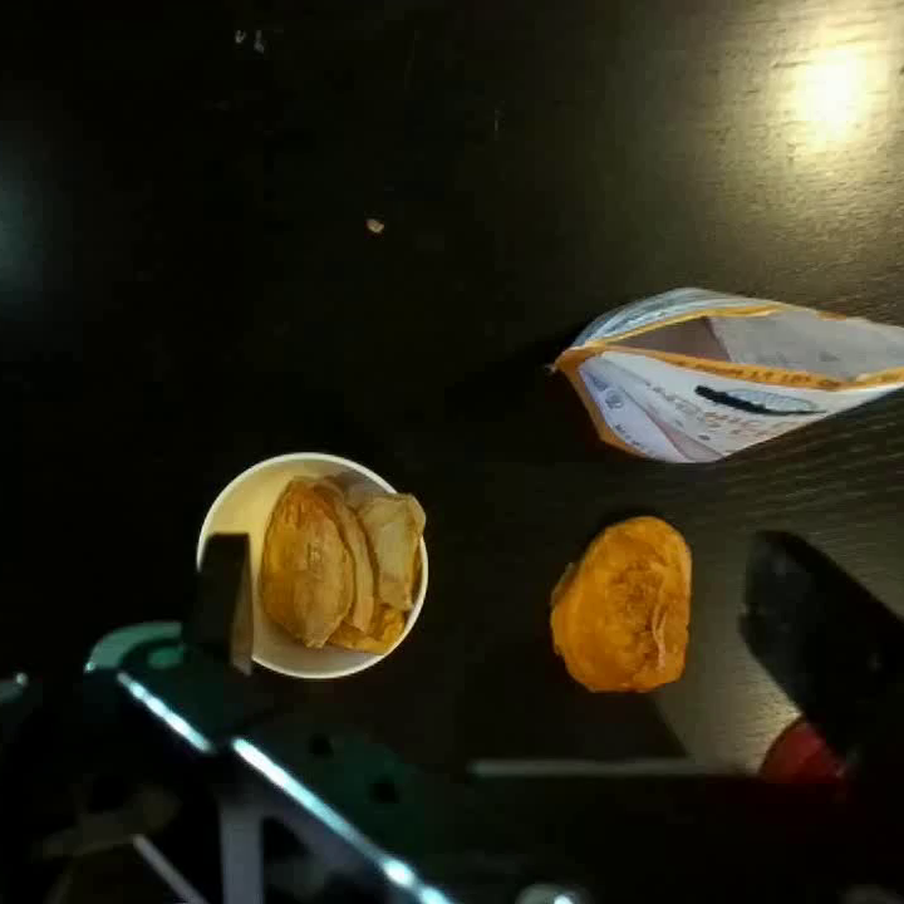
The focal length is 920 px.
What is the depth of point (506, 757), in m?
0.524
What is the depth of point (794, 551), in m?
0.146
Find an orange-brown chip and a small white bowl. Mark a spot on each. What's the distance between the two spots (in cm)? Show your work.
Orange-brown chip: at (622, 594), depth ≈ 49.2 cm
Small white bowl: at (338, 661), depth ≈ 46.7 cm
Gap in the image plane ≈ 15.4 cm
Depth gap = 49.2 − 46.7 = 2.5 cm
Distance = √(gap in the image plane² + depth gap²) = √(15.4² + 2.5²) = 15.6 cm
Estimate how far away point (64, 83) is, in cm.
49.3
